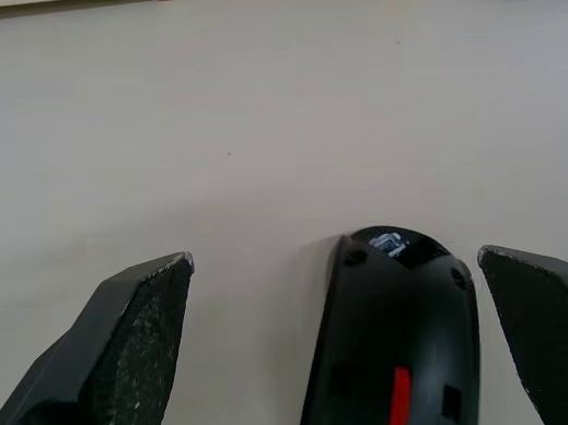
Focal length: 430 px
What is the depth value of pixel (437, 290)?
Answer:
Roughly 6.5 inches.
Farther one, pixel (401, 273) or pixel (332, 410)?
Answer:
Pixel (401, 273).
Can you tell me whether pixel (525, 305) or pixel (366, 291) is closer to the camera?
Answer:
Pixel (525, 305).
What's the depth to pixel (165, 327)?
Answer:
Roughly 3.3 inches.
